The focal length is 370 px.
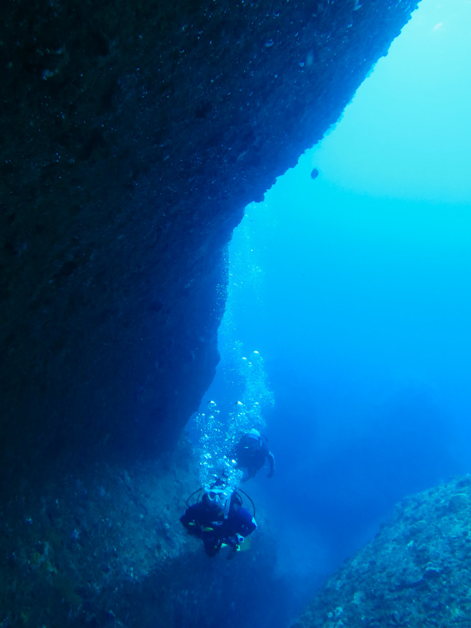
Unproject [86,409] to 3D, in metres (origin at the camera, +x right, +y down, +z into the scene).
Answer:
(-1.99, 1.27, 4.85)

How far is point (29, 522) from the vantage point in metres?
3.97

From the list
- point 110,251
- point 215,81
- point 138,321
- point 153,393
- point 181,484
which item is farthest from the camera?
point 181,484

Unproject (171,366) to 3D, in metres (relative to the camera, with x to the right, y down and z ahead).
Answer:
(-1.19, 0.96, 6.70)

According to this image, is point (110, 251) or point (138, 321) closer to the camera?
point (110, 251)

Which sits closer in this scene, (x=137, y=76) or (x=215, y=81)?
(x=137, y=76)

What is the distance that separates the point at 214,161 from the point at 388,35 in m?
3.30

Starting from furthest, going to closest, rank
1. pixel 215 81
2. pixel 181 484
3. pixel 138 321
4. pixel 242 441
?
pixel 242 441
pixel 181 484
pixel 138 321
pixel 215 81

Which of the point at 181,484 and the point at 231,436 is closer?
the point at 181,484

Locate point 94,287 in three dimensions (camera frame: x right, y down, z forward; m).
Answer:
(-1.41, -0.27, 3.59)

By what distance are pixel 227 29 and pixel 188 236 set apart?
2.41m

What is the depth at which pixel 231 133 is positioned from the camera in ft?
11.8

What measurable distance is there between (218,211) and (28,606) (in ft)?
15.8

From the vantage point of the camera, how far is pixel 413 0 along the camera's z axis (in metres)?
4.56

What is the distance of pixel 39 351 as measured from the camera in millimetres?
3501

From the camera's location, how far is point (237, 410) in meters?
29.0

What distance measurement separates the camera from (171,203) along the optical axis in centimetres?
366

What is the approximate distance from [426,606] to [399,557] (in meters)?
1.69

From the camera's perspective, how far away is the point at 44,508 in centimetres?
423

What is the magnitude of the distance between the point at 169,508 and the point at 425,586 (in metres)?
4.53

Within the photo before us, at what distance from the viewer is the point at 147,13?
6.71 feet

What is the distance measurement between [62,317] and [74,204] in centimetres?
127

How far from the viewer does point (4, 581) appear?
3526 millimetres
